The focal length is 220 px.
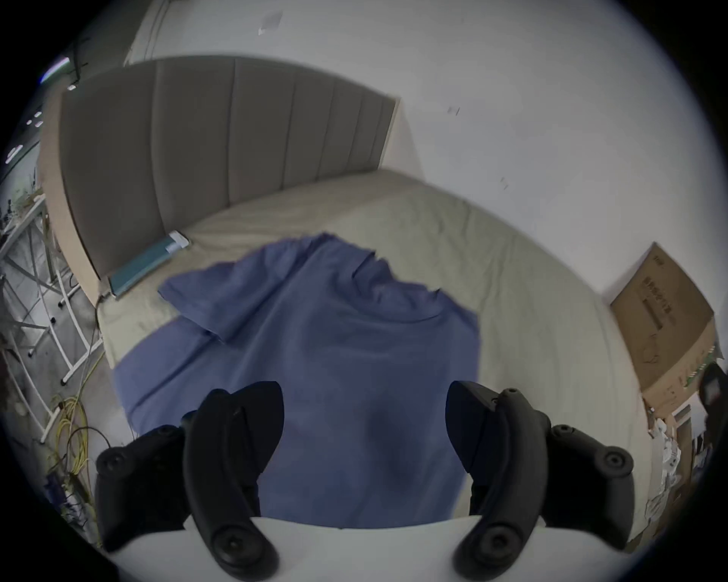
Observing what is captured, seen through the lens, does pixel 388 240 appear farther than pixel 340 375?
Yes

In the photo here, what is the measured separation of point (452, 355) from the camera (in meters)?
0.248

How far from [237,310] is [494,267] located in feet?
1.713

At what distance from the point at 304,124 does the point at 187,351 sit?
1.747 ft

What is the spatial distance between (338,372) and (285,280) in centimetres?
14.2

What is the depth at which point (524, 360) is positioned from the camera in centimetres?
26.9

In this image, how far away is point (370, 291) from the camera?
11.60 inches

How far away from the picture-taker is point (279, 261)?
0.285 m

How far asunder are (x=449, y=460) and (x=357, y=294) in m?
0.224

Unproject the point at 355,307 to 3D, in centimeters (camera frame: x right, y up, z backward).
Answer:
(-1.1, -2.0, -26.9)

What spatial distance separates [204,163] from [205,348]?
0.327m

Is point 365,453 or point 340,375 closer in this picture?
point 365,453

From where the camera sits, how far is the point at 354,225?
42.8cm

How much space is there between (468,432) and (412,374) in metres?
0.159

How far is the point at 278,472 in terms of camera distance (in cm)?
12.5

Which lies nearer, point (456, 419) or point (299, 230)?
point (456, 419)

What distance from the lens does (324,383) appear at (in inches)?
7.52

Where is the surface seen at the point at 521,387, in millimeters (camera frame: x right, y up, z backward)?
(222, -136, -233)

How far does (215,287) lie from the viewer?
0.231 m

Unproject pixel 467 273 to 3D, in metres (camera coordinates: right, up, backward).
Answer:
(0.207, 0.038, -0.402)

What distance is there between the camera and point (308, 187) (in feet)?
1.754

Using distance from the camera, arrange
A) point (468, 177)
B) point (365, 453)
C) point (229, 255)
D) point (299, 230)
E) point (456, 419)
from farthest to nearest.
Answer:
point (468, 177)
point (299, 230)
point (229, 255)
point (365, 453)
point (456, 419)

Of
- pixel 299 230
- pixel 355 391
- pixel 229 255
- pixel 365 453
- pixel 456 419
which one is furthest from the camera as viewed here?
pixel 299 230
